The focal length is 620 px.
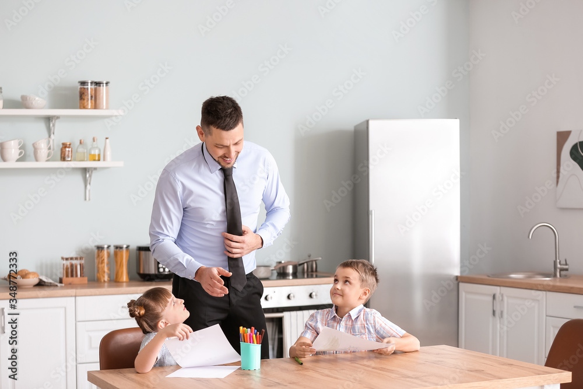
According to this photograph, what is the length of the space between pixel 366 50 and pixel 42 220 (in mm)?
2467

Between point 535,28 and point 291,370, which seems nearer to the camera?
point 291,370

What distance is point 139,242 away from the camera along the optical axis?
3873 millimetres

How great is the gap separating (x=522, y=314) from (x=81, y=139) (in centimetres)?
275

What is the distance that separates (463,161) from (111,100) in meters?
2.58

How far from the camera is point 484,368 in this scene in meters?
1.77

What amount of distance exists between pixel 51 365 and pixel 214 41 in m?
2.20

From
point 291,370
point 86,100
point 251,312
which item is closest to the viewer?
point 291,370

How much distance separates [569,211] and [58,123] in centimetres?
320

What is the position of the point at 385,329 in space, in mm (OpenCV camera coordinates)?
(316, 453, 2078)

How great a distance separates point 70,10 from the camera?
375 cm

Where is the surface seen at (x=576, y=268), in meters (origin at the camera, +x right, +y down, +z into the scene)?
(1.77, 0.46, 3.85)

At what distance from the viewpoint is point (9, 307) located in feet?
10.3

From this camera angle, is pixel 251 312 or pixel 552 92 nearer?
pixel 251 312

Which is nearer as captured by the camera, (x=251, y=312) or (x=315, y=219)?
(x=251, y=312)

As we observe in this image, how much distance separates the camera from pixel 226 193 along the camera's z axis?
2.19 metres

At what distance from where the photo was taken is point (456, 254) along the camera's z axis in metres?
4.05

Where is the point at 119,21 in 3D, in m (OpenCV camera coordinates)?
(-1.07, -1.07, 3.85)

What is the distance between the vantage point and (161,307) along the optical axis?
6.25 feet

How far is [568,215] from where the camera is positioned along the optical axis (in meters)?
3.92

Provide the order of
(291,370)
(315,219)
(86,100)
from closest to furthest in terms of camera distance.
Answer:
(291,370), (86,100), (315,219)

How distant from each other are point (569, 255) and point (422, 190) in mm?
996

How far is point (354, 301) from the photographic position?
2.15 metres
